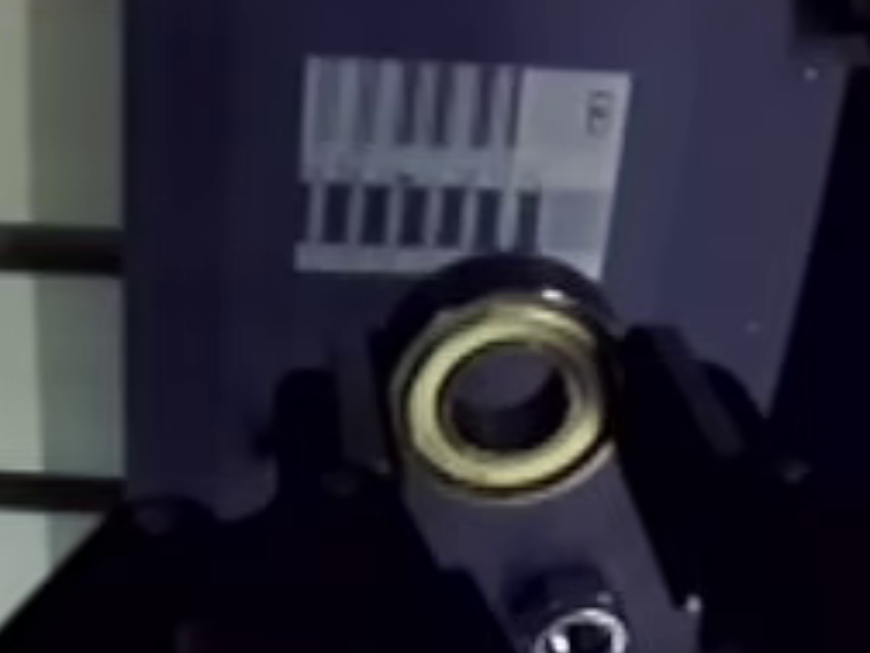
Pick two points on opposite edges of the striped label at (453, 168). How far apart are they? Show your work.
Actual size ≈ 5.0 cm
Edge pixels: (301, 163), (619, 175)
Size in pixels = √((619 - 301)² + (175 - 163)²) = 318 px
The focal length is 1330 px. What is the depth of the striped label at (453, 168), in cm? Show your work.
Distance from the camera = focal length · actual size / size in pixels = 1330 · 5.0 / 318 = 20.9 cm
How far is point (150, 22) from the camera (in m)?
0.169
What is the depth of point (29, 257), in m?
0.223
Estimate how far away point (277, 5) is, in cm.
19.2
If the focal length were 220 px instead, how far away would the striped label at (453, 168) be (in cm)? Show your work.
Distance from the camera = focal length · actual size / size in pixels = 220 · 5.0 / 318 = 3.5 cm
